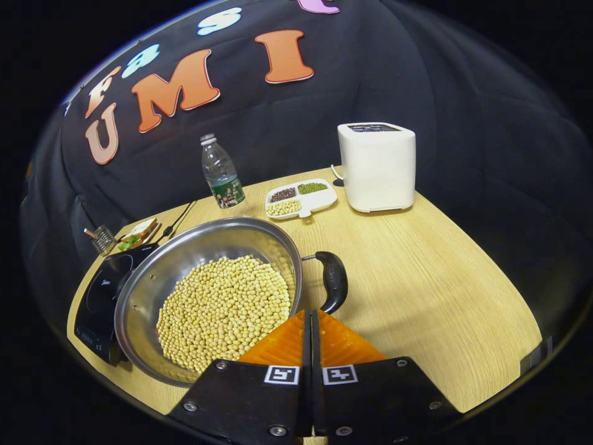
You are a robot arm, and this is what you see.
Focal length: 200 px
<question>distance camera the spot at <417, 299>
Measure in mm.</question>
<answer>172 millimetres</answer>
<question>The spot at <448, 201>: less than 270 millimetres from camera?</question>
<answer>No</answer>
<question>How far away does the spot at <362, 84> sit from the point where this was shot? Measure in mm.</question>
<answer>463 millimetres</answer>
<question>Checking: how far is the spot at <378, 207> from my camera right now? Measure in mm.</question>
<answer>309 millimetres</answer>
